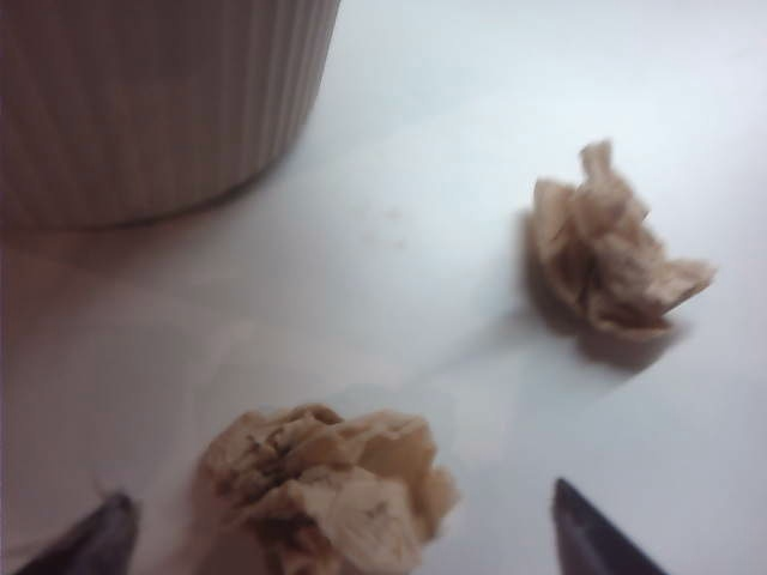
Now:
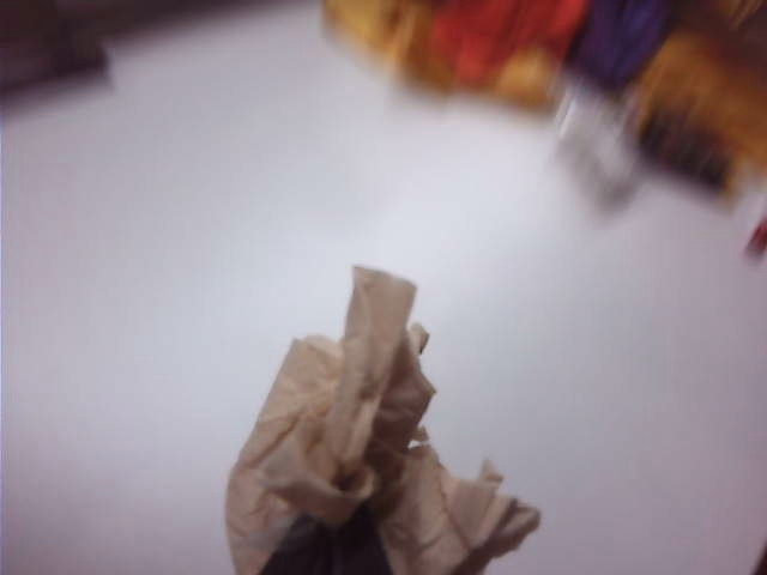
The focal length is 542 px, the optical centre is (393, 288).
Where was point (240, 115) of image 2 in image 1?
out of view
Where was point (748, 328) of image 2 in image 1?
out of view
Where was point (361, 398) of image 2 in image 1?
moved
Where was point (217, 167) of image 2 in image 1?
out of view
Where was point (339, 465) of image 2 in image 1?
moved
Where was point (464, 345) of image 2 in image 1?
out of view
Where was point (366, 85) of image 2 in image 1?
out of view
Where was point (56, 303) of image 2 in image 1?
out of view
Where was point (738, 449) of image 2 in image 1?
out of view
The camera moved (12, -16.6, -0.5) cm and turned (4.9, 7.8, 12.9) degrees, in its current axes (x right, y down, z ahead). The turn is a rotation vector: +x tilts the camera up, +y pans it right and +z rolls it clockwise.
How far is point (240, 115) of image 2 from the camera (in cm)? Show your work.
Same point in image 1: out of view, so can't triangulate
Depth ≈ 44.4 cm
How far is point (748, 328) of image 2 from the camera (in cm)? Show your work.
Same point in image 1: out of view, so can't triangulate
Depth ≈ 45.6 cm
